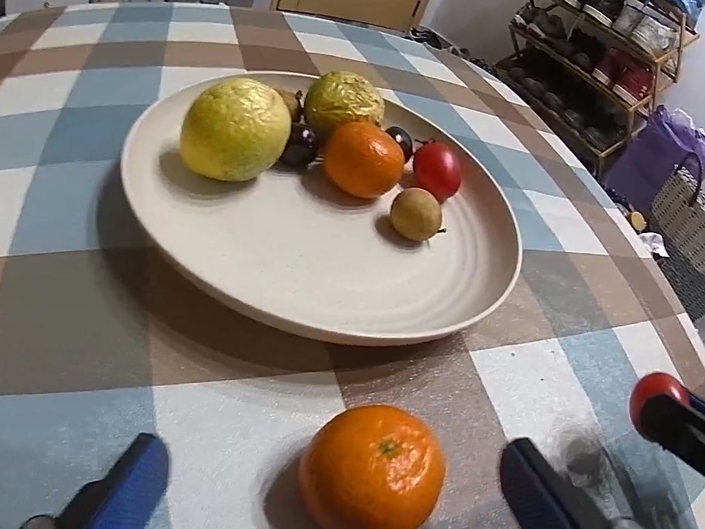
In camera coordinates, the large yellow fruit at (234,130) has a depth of 16 centimetres.
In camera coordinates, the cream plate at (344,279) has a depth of 18 centimetres.
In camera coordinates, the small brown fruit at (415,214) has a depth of 19 centimetres.
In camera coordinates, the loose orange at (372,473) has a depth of 10 centimetres.
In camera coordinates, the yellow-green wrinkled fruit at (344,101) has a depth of 21 centimetres.
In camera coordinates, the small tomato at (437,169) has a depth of 22 centimetres.
